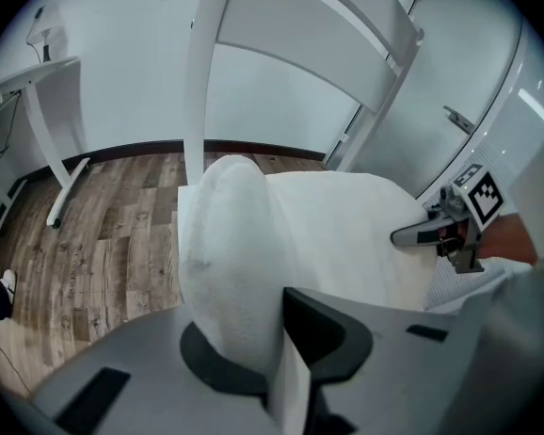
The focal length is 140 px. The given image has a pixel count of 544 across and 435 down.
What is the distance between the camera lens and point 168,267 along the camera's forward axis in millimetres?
496

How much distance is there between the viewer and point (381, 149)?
1.002 meters

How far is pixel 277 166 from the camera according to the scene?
1186mm

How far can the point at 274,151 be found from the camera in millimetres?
1270

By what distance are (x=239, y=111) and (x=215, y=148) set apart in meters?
0.351

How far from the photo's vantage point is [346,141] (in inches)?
50.40

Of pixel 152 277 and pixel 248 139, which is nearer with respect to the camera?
pixel 152 277

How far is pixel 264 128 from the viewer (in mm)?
1078

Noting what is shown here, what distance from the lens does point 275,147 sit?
124.2 cm

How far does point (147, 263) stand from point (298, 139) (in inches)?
57.57

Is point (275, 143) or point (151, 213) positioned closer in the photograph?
point (151, 213)

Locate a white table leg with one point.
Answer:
(51, 157)

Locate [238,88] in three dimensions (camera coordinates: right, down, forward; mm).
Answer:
(-229, -890, 763)

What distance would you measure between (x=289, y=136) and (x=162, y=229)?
1.226m

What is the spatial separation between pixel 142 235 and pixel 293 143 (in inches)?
53.76

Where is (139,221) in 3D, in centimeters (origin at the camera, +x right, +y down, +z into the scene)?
(-66.2, 2.0, 56.0)

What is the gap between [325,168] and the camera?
1471mm

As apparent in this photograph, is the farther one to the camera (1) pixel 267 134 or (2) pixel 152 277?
(1) pixel 267 134

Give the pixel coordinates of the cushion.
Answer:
(239, 259)
